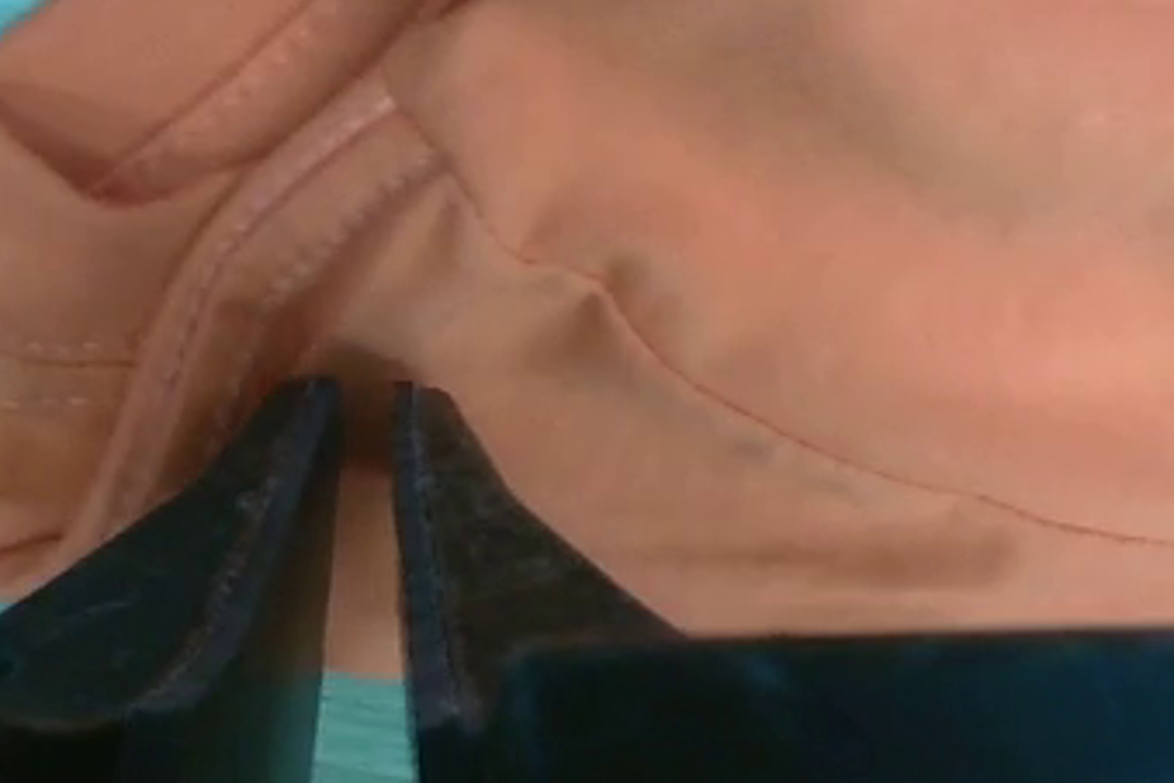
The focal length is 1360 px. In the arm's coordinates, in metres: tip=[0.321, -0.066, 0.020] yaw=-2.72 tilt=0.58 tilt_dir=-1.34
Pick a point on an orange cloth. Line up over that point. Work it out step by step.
Orange cloth: at (895, 84)
Going straight down, the gripper lands at: (358, 395)
Offset right in the image: about 0.055 m
Offset up in the image: about 0.035 m
Image right, in the arm's axes = (cos(yaw), sin(yaw)) = (cos(-2.72), sin(-2.72)) = (-0.912, -0.409)
Image up, in the arm's axes = (-sin(yaw), cos(yaw)) = (0.409, -0.912)
Move = offset right * image right + offset up * image up = 0.055 * (-0.912, -0.409) + 0.035 * (0.409, -0.912) = (-0.036, -0.054) m
Goal = tip + move = (0.321, -0.066) + (-0.036, -0.054) = (0.285, -0.120) m
Length of the move = sqrt((-0.036)^2 + (-0.054)^2) = 0.065 m
Lined up already (within 0.02 m)? 0.065 >= 0.02, so no
